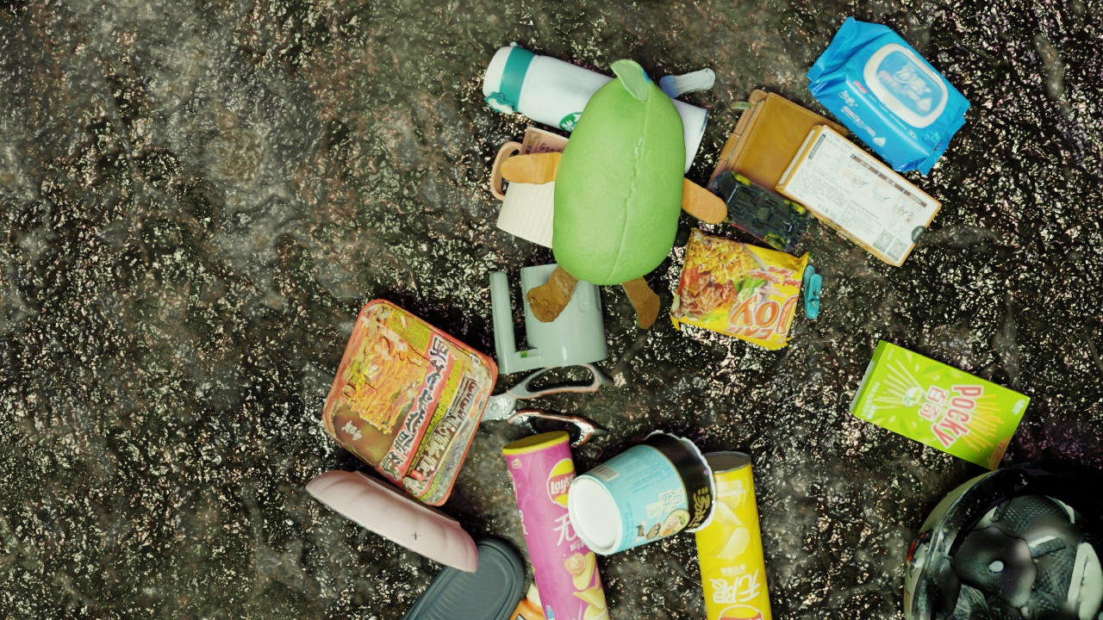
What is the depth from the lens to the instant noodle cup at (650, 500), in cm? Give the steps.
Edge pixels: (568, 512), (711, 469)
Actual size parallel to the image plane ≈ 14.9 cm
Size in the image = √((711 − 568)² + (512 − 469)²) = 149 px
Focal length ≈ 790 px
Distance = focal length × actual size ÷ size in the image = 790 × 14.9 ÷ 149 = 79.0 cm
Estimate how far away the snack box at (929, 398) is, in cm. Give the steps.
Edge pixels: (863, 376), (1013, 434)
Actual size parallel to the image plane ≈ 16.7 cm
Size in the image = √((1013 − 863)² + (434 − 376)²) = 161 px
Distance = focal length × actual size ÷ size in the image = 790 × 16.7 ÷ 161 = 81.9 cm
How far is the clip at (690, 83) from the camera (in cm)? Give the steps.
Edge pixels: (659, 86), (715, 76)
Actual size parallel to the image plane ≈ 5.9 cm
Size in the image = √((715 − 659)² + (86 − 76)²) = 57 px
Distance = focal length × actual size ÷ size in the image = 790 × 5.9 ÷ 57 = 81.8 cm
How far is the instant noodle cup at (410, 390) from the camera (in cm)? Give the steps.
Edge pixels: (437, 328), (378, 471)
Actual size parallel to the image plane ≈ 16.2 cm
Size in the image = √((437 − 378)² + (471 − 328)²) = 155 px
Distance = focal length × actual size ÷ size in the image = 790 × 16.2 ÷ 155 = 82.6 cm
